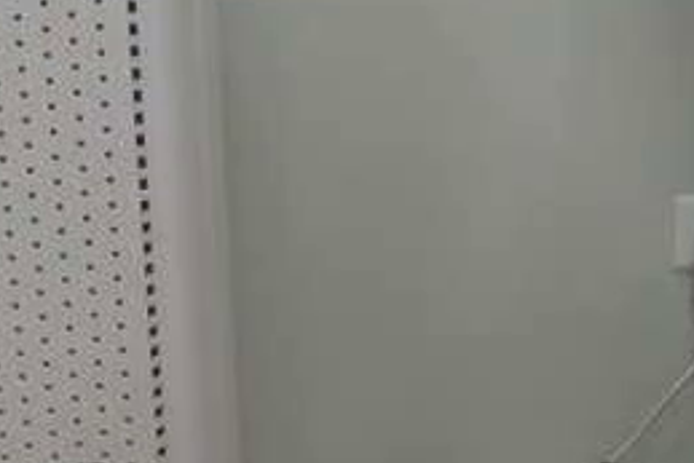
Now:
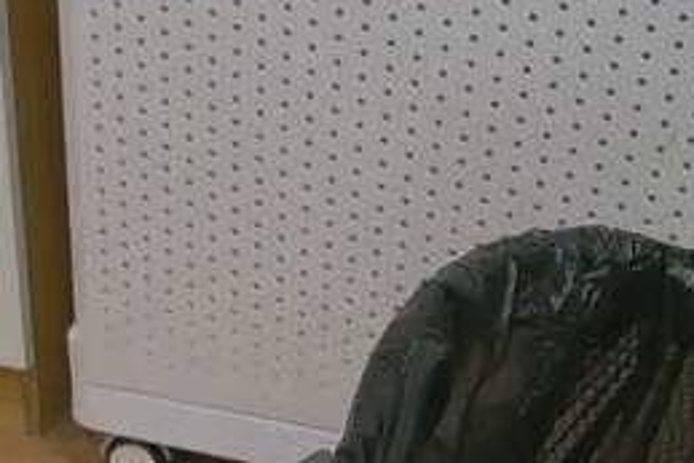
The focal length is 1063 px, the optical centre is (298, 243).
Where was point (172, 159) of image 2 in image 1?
out of view
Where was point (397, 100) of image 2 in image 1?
out of view
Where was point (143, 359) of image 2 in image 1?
out of view
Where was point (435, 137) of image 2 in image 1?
out of view
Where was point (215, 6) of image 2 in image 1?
out of view
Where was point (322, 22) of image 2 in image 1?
out of view
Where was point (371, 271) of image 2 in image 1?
out of view
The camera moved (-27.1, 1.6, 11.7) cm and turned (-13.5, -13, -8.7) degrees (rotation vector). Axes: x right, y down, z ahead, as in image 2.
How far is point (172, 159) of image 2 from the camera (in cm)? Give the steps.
In image 1: out of view, so can't triangulate
Depth by eye: about 73.9 cm
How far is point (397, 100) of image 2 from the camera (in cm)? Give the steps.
In image 1: out of view, so can't triangulate
Depth by eye: about 67.6 cm
